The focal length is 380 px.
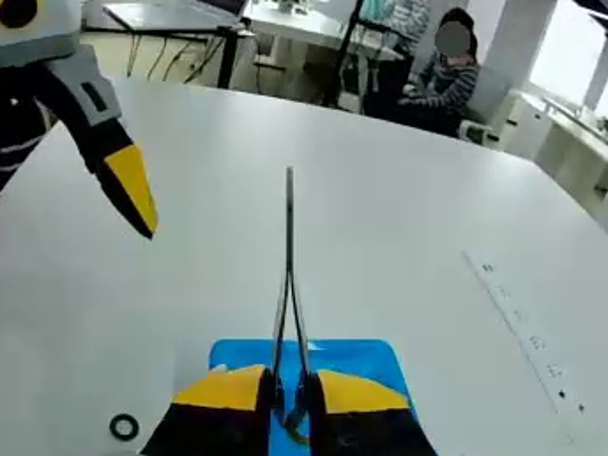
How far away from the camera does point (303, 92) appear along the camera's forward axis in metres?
2.77

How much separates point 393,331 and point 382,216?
0.628 feet

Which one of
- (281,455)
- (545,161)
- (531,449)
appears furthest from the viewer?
(545,161)

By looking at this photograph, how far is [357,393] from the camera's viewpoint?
0.310 ft

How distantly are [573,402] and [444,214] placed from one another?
332mm

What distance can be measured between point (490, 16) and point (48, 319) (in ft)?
14.89

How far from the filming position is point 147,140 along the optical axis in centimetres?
47.8

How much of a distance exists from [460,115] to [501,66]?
2350 mm

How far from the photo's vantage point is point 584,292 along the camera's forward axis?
47.1 centimetres

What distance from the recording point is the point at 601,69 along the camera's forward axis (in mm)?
4112

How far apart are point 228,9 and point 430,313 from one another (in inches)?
29.57

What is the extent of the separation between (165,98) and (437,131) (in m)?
1.85

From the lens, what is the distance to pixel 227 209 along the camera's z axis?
15.99 inches

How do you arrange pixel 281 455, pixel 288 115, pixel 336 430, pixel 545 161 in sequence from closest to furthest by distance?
pixel 336 430, pixel 281 455, pixel 288 115, pixel 545 161

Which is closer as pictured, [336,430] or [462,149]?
[336,430]

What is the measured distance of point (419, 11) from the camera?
1.74 meters

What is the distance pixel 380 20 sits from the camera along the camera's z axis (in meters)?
1.66

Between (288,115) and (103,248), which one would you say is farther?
(288,115)

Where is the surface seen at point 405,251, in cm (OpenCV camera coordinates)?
(12.1, 2.9, 43.3)

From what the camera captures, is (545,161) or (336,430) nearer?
(336,430)

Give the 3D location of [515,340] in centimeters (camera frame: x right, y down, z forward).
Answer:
(23.3, 12.8, 35.4)

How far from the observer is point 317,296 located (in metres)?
0.34

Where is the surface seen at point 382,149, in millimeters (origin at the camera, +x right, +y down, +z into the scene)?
(148, -147, 681)
